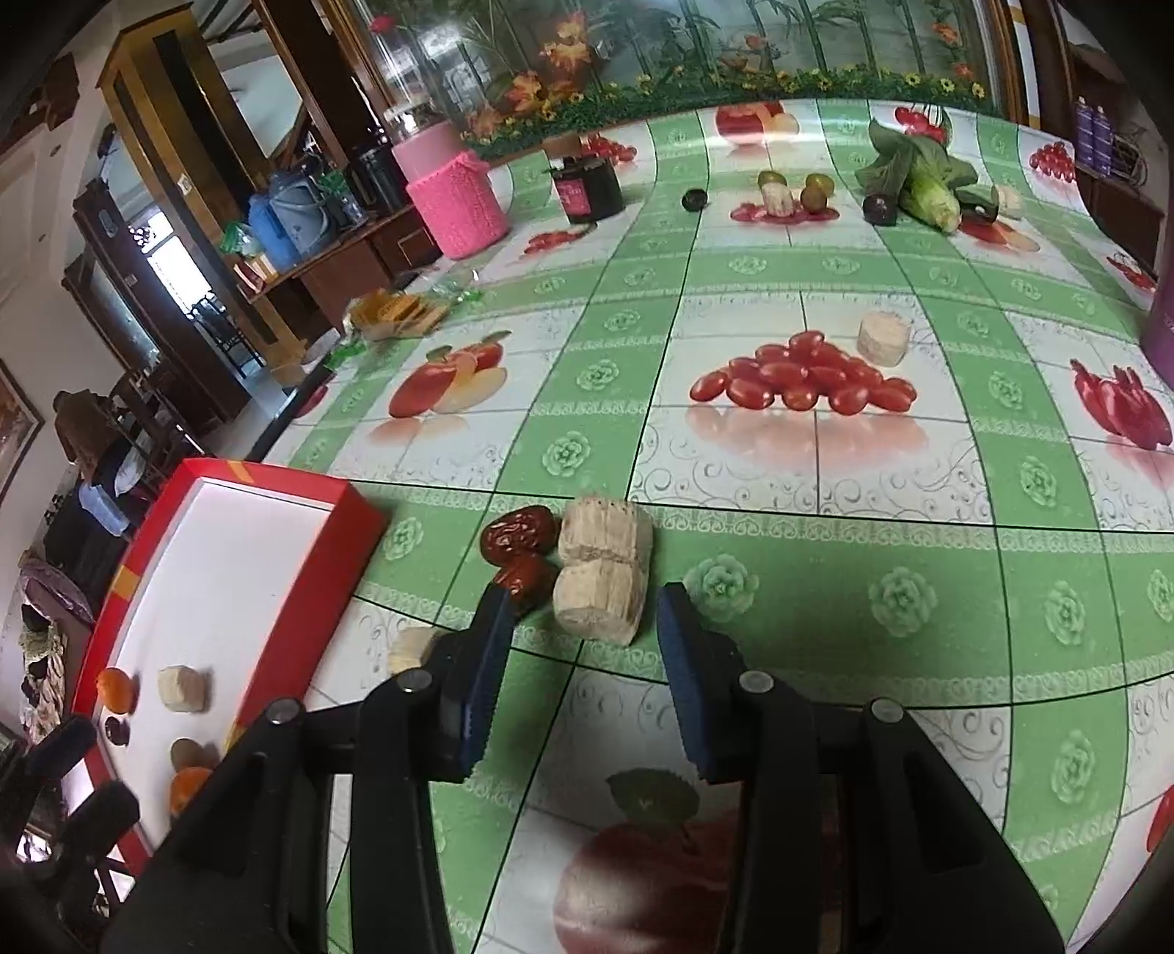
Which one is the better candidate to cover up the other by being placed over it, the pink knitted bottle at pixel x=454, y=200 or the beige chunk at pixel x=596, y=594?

the pink knitted bottle

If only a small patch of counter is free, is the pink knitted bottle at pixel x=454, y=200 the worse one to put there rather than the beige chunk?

yes

